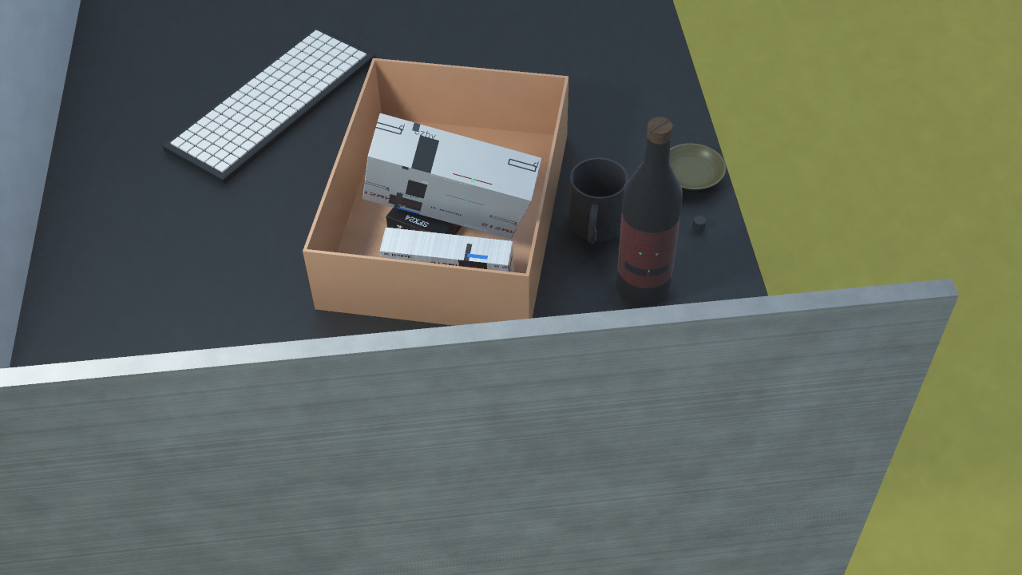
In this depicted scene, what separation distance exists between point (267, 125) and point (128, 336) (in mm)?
428

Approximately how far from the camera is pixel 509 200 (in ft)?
5.14

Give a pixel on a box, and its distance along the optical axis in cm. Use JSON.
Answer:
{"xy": [449, 176], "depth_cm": 154.1}

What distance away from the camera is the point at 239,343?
5.445 feet

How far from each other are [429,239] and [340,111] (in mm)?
430

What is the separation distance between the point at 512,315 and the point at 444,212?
17.0 centimetres

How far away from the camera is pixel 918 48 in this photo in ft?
10.64

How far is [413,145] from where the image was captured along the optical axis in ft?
5.07

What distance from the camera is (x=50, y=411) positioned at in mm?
1087

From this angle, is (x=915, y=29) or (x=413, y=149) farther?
(x=915, y=29)

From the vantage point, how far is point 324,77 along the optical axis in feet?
6.55

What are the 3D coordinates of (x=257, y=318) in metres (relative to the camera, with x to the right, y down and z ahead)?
(-0.350, 0.042, 1.688)

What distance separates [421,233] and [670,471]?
529 millimetres

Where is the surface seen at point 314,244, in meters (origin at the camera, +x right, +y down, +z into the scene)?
(-0.263, -0.057, 1.644)

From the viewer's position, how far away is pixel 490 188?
1.55 m

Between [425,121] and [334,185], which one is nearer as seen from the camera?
[334,185]

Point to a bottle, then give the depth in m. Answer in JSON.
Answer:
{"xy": [650, 223], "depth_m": 1.563}

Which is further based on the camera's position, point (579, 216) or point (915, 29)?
point (915, 29)

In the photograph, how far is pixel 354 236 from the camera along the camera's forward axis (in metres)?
1.78
